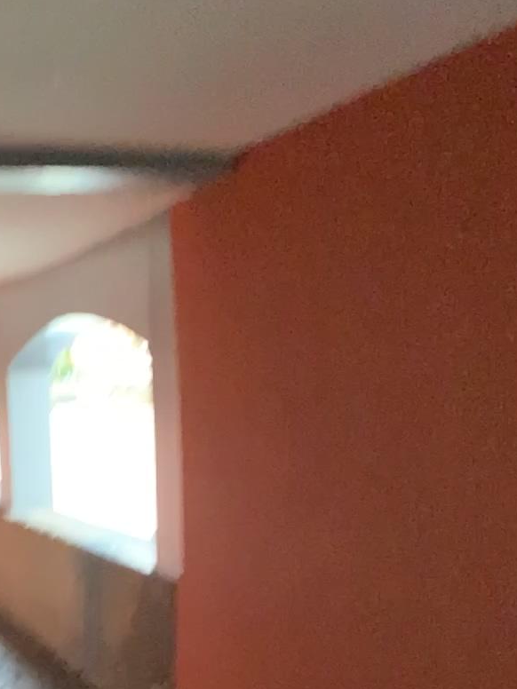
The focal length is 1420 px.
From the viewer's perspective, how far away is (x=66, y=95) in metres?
3.39

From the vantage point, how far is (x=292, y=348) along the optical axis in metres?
4.10

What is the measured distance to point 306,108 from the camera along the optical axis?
3725 millimetres

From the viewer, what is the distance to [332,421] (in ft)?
12.6

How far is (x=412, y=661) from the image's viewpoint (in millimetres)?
3434

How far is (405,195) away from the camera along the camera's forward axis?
3.48 m

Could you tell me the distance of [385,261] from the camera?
357 cm

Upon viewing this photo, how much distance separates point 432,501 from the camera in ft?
11.0
